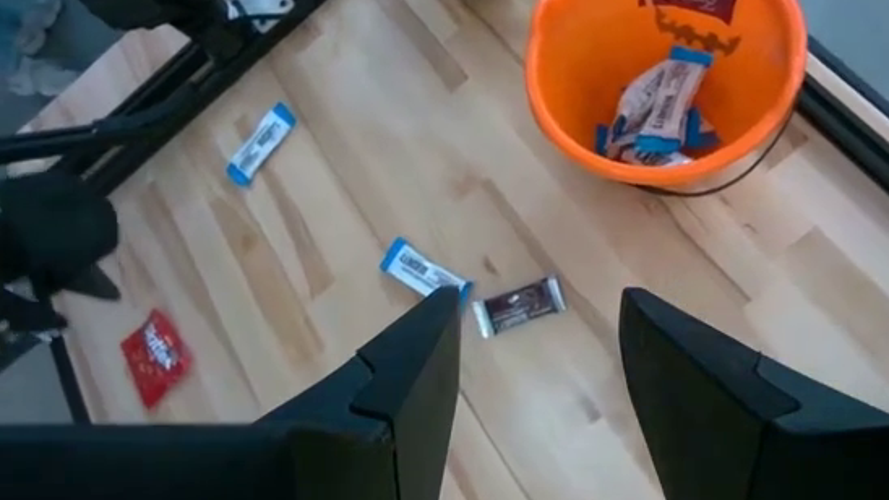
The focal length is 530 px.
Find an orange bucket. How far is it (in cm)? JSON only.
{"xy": [609, 26], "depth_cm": 40.0}
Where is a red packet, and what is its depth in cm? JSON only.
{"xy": [154, 349], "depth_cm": 54.4}
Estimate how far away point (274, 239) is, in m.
0.546
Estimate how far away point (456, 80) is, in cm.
52.6
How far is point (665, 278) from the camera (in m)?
0.427
